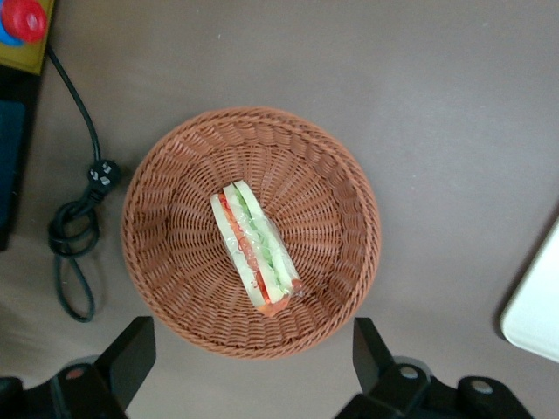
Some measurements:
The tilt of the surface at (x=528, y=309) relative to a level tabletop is 1°.
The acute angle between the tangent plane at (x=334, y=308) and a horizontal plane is 67°.
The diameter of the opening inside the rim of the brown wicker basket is 11 inches.
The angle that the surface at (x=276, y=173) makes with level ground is 8°.
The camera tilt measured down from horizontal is 79°.
